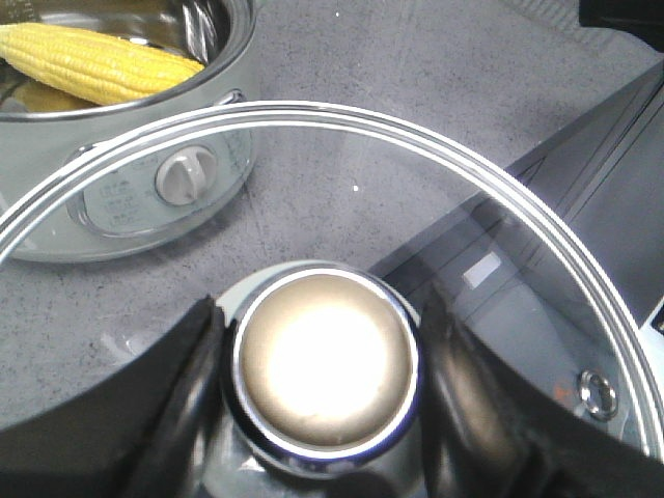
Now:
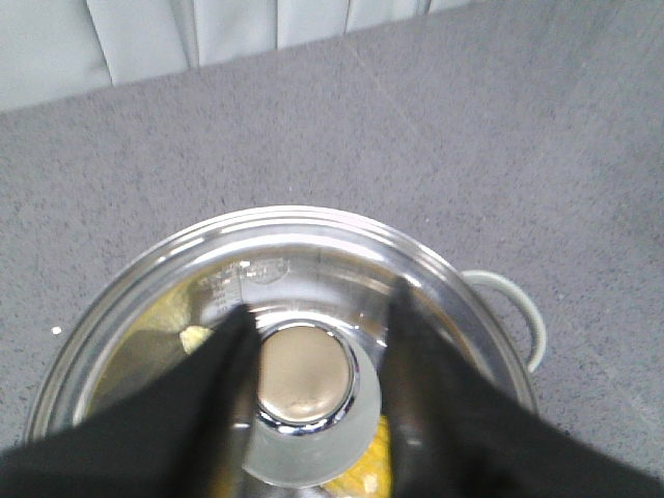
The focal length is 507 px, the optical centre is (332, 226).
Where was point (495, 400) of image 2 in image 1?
on the gripper
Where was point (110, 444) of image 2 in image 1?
on the gripper
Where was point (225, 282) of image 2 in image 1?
out of view
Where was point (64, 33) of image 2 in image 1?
out of view
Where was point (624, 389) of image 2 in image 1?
[377, 94]
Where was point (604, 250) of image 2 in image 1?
[364, 25]
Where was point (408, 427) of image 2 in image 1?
on the gripper
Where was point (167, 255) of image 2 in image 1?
out of view
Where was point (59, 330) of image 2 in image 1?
out of view
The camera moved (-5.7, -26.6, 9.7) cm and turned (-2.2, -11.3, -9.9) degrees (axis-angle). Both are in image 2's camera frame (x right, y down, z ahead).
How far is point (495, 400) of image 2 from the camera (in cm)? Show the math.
In image 1: it moves with the camera, so can't triangulate
Depth ≈ 8.2 cm
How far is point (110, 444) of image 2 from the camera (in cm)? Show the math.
In image 1: it moves with the camera, so can't triangulate
Depth ≈ 6.5 cm
